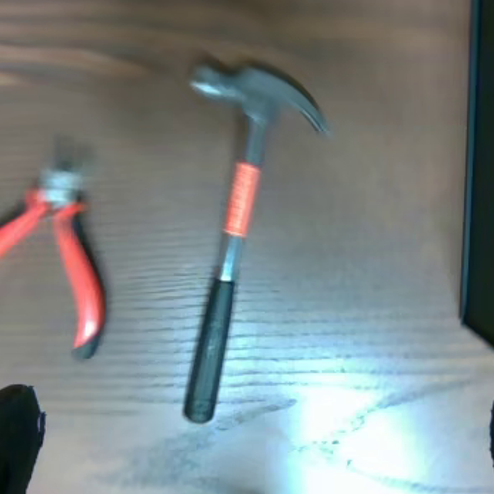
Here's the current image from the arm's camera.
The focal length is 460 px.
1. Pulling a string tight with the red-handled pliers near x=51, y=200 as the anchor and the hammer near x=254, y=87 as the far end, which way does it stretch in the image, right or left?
right
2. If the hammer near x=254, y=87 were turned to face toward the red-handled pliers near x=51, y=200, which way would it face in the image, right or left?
left
